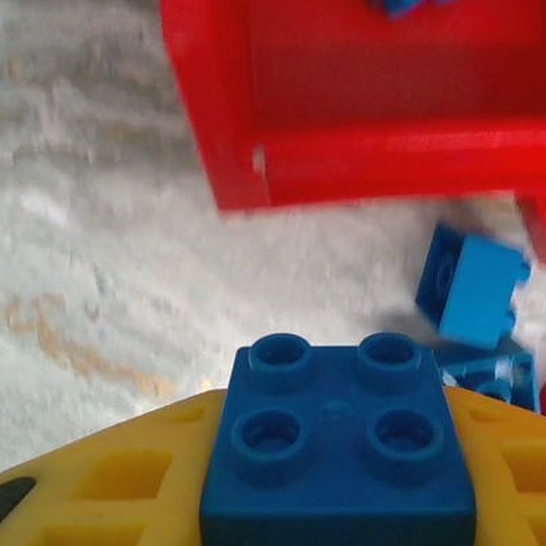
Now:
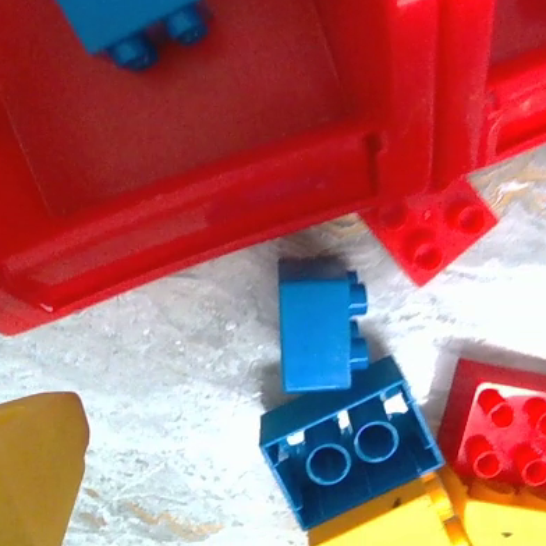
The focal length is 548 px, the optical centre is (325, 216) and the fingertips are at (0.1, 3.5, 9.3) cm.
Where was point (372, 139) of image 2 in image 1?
out of view
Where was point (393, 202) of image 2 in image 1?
out of view
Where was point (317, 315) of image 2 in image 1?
[490, 276]
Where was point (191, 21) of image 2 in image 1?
out of view
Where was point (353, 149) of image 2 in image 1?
out of view
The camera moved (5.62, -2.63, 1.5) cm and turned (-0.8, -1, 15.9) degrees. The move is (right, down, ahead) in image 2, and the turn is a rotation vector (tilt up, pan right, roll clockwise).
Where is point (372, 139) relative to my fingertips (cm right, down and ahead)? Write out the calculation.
Same point in image 1: out of view, so can't triangulate
Estimated depth: about 12.8 cm
Right of the camera = (x - centre x) * depth / focal length = (372 - 325) * 12.8 / 548 = 1.1 cm
Down from the camera = (y - centre y) * depth / focal length = (139 - 216) * 12.8 / 548 = -1.8 cm
From the fingertips = (right, down, depth) - fingertips = (1.1, -1.8, 12.8) - (0.1, 3.5, 9.3) = (1.0, -5.3, 3.5) cm
Between the fingers? no
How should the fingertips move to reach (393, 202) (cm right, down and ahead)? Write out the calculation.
Same point in image 1: out of view, so can't triangulate
Estimated depth: about 15.5 cm
Right of the camera = (x - centre x) * depth / focal length = (393 - 325) * 15.5 / 548 = 1.9 cm
Down from the camera = (y - centre y) * depth / focal length = (202 - 216) * 15.5 / 548 = -0.4 cm
From the fingertips = (right, down, depth) - fingertips = (1.9, -0.4, 15.5) - (0.1, 3.5, 9.3) = (1.8, -3.9, 6.2) cm
Between the fingers? no
